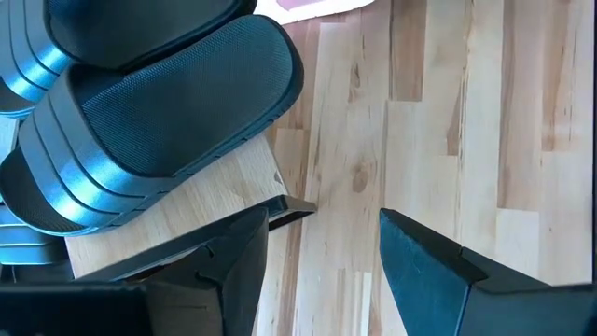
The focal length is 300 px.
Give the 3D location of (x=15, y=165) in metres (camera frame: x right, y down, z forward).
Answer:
(-0.226, -0.004, 0.237)

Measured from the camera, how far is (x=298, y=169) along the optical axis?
377 mm

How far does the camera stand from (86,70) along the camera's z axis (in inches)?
8.16

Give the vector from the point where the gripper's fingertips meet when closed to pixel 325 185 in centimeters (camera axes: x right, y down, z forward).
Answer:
(2.0, -0.1, 26.1)

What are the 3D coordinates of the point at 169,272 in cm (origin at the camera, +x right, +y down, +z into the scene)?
(-2.7, 2.1, 6.2)

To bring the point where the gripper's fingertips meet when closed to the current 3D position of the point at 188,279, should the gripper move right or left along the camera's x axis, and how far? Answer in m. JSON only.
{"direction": "left", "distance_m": 0.032}

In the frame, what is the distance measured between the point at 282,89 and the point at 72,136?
0.137m

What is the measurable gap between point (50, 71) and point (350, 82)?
0.294m

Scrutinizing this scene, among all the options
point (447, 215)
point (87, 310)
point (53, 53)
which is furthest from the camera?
point (447, 215)

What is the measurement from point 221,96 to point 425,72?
0.266 metres

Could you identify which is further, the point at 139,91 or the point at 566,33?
the point at 566,33

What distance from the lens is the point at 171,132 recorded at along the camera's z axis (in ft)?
0.713

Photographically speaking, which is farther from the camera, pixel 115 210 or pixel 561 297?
pixel 115 210

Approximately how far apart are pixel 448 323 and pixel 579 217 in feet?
1.228

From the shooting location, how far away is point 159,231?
24.2 cm

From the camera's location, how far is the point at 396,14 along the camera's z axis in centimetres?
37.8

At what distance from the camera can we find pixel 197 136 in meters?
0.216

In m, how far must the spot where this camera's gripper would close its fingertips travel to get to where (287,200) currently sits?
0.101

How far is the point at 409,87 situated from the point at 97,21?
322mm

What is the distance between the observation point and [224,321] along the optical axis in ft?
0.205

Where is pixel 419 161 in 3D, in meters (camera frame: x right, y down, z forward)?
(0.140, -0.011, 0.356)

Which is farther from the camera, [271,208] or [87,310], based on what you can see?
[271,208]

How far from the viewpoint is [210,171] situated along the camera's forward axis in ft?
0.786

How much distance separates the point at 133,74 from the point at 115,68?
0.016 meters

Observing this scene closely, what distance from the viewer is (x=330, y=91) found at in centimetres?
38.2

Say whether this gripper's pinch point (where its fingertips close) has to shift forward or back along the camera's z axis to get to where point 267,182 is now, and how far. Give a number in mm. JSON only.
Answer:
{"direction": "forward", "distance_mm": 122}

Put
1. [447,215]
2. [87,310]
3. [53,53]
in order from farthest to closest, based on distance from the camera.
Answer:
[447,215] > [53,53] > [87,310]
